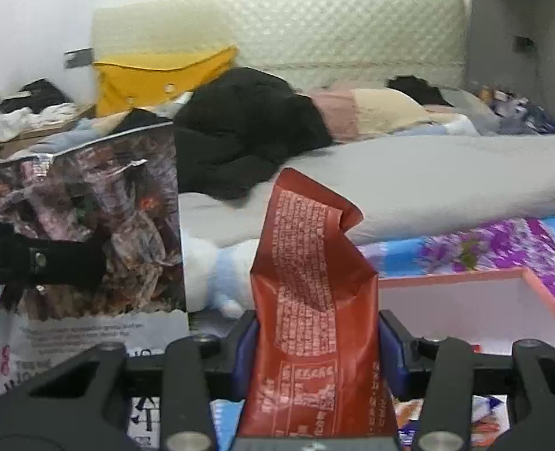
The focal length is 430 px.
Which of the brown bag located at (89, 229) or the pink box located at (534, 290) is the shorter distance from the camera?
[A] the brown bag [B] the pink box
A
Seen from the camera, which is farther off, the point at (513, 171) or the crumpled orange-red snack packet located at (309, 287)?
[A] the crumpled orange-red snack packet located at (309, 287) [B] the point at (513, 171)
B
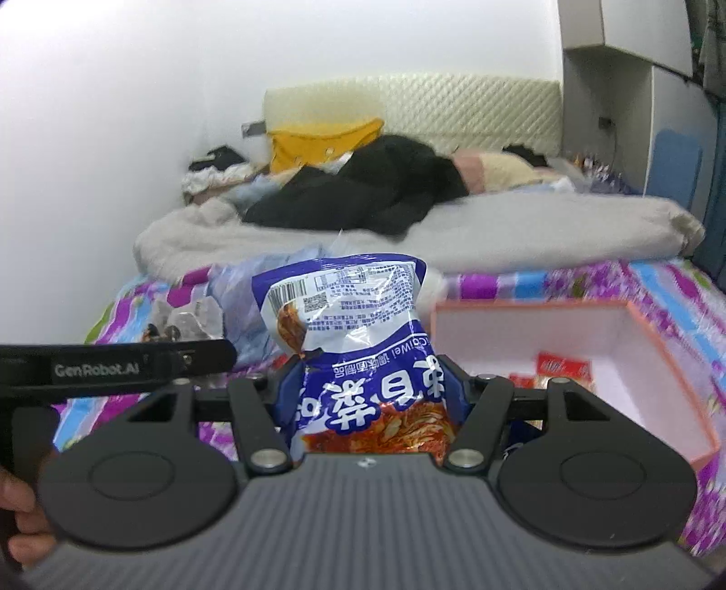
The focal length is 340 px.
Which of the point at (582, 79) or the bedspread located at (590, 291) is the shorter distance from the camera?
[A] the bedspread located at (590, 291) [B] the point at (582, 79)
A
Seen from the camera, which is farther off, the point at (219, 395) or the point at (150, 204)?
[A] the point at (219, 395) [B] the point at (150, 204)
B
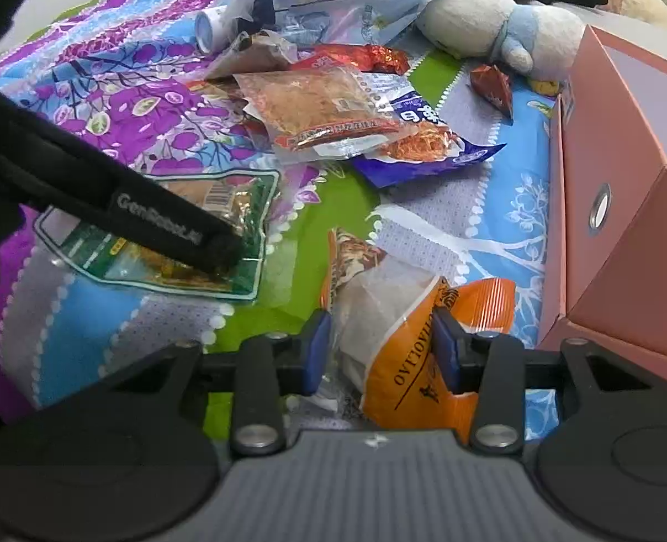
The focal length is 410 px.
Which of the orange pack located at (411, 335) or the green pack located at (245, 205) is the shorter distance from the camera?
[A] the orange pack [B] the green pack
A
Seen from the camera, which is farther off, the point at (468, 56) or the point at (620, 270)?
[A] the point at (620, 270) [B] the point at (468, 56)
B
